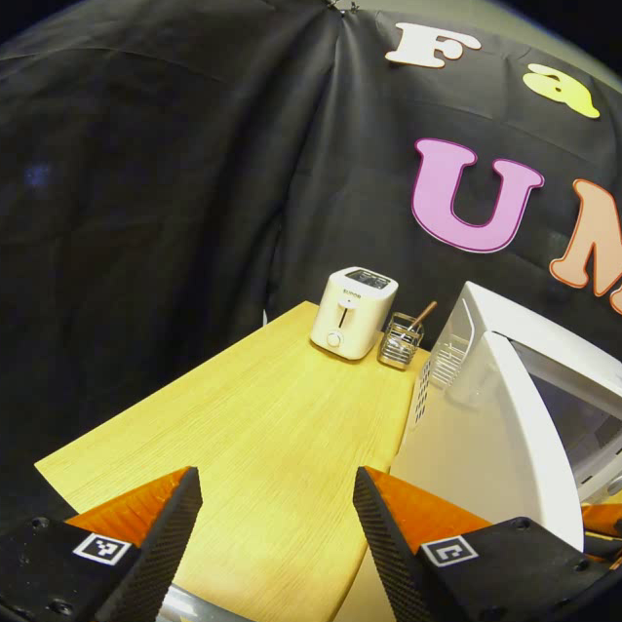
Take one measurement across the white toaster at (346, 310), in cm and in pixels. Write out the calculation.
Actual size ≈ 13.1 cm
Endpoints: (320, 301), (381, 324)
Apparent size = √((381 - 320)² + (324 - 301)²) = 65 px
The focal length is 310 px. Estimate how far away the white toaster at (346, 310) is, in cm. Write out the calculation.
Distance from the camera = focal length · actual size / apparent size = 310 · 13.1 / 65 = 62.5 cm
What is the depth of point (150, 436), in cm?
34.2
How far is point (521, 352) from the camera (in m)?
0.248
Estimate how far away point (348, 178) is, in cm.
71.7
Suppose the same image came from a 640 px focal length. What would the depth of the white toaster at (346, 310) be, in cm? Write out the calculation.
Distance from the camera = focal length · actual size / apparent size = 640 · 13.1 / 65 = 129.0 cm
